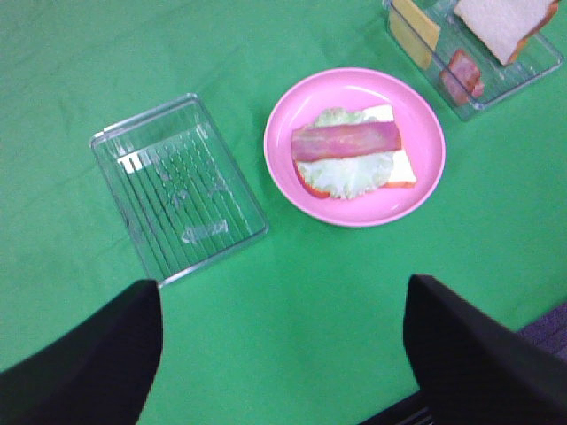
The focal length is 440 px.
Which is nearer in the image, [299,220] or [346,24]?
[299,220]

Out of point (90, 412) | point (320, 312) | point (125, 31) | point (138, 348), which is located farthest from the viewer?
point (125, 31)

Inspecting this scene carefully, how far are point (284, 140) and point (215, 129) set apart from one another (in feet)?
0.295

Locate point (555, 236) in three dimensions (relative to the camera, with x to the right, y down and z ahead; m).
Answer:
(0.313, 0.050, 0.503)

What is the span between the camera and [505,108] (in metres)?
0.563

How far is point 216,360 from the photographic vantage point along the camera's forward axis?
456mm

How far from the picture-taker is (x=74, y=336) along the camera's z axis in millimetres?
87

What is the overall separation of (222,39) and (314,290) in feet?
1.189

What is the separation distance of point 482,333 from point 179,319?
426 millimetres

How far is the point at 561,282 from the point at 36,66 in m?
0.696

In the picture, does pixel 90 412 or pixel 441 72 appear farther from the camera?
pixel 441 72

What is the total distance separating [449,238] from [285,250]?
0.188 m

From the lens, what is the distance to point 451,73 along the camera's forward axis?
1.719 ft

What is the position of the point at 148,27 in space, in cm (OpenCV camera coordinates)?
(-18.5, -23.0, 61.3)

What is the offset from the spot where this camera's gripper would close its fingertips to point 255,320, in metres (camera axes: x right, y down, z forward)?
(-0.028, 0.105, 0.349)

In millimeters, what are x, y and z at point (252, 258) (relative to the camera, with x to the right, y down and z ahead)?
(-33, 74, 494)

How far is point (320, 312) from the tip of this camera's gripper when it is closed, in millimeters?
367

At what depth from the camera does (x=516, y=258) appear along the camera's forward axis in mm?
494

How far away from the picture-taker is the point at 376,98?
55.2 centimetres

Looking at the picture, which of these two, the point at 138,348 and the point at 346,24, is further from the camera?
the point at 346,24

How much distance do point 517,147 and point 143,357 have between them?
1.814ft

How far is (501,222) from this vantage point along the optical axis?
1.669 ft

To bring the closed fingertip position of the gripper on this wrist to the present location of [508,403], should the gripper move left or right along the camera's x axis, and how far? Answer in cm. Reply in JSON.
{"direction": "right", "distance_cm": 3.7}

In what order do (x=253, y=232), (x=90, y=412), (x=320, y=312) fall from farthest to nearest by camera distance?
(x=253, y=232) > (x=320, y=312) > (x=90, y=412)

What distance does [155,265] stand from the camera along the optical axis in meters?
0.492

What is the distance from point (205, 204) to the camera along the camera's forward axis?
51.7 cm

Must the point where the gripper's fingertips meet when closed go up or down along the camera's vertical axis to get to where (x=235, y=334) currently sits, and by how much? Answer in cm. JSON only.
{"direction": "down", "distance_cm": 11.8}
